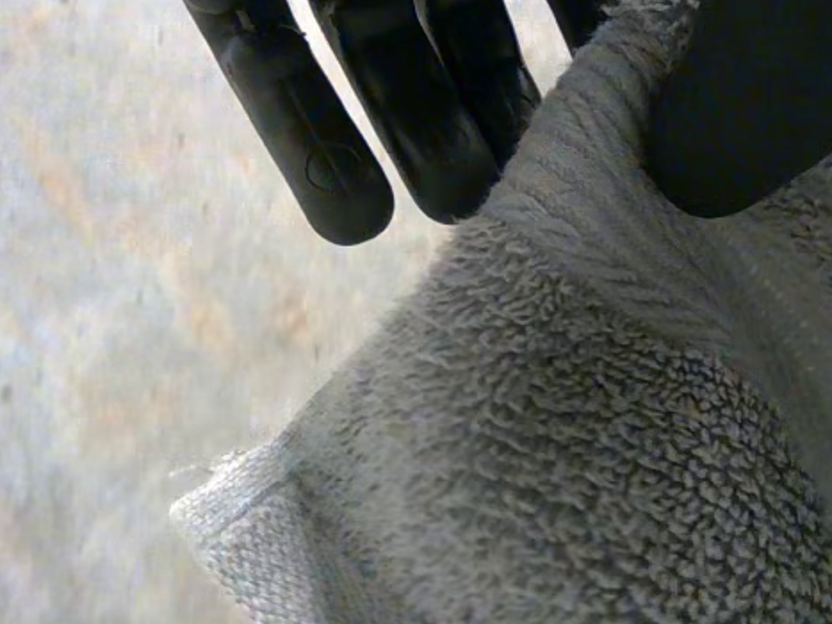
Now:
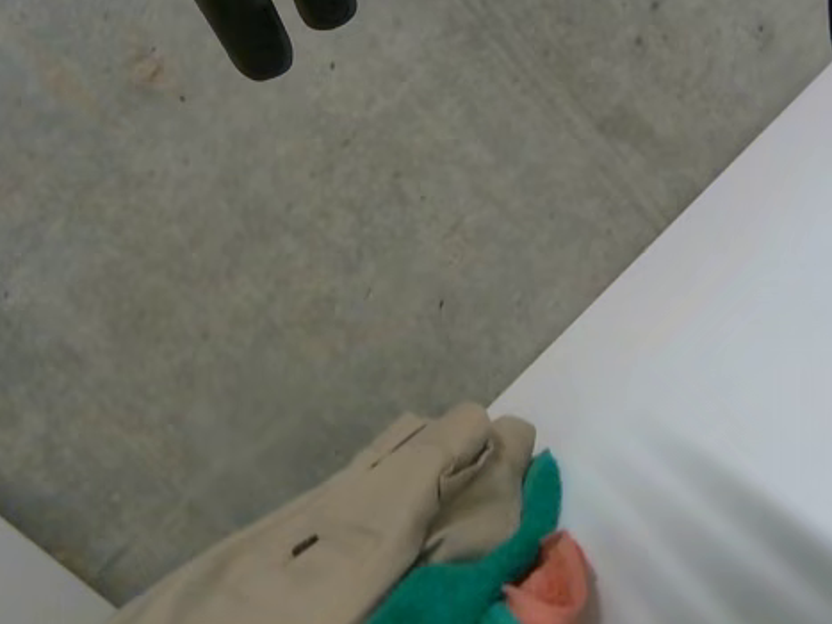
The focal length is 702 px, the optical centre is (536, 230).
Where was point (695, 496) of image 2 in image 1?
out of view
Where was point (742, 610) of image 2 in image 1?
out of view
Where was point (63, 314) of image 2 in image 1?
[132, 578]
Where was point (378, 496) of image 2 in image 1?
out of view
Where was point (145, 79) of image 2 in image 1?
[285, 327]
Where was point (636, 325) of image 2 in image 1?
out of view
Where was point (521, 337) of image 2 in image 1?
out of view
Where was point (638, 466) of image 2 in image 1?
out of view
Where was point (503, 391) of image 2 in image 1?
out of view
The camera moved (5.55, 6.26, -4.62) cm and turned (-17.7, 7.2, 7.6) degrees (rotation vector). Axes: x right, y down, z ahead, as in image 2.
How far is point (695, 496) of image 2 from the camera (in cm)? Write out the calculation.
In image 1: out of view, so can't triangulate
Depth ≈ 34.2 cm
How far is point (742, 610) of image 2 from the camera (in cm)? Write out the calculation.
In image 1: out of view, so can't triangulate
Depth ≈ 27.2 cm
